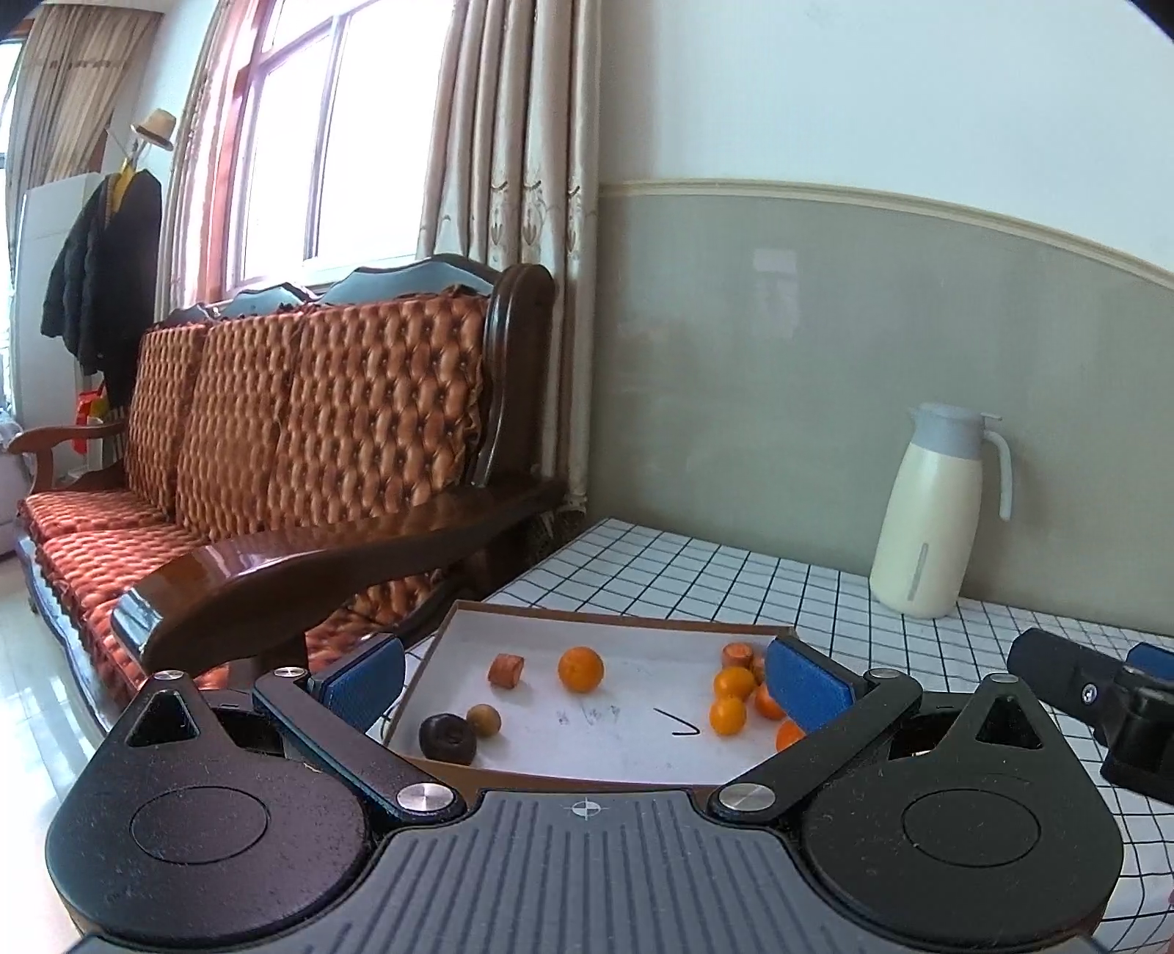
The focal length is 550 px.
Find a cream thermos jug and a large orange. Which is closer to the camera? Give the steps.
Cream thermos jug: pixel (931, 518), depth ~ 57.9 cm
Large orange: pixel (580, 667), depth ~ 45.1 cm
Compare the depths: 45.1 < 57.9
Closer to the camera: large orange
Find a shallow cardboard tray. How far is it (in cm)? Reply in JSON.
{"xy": [613, 737], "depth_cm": 41.0}
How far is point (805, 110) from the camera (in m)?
0.638
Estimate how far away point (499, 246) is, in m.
0.819
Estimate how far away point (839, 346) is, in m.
0.708
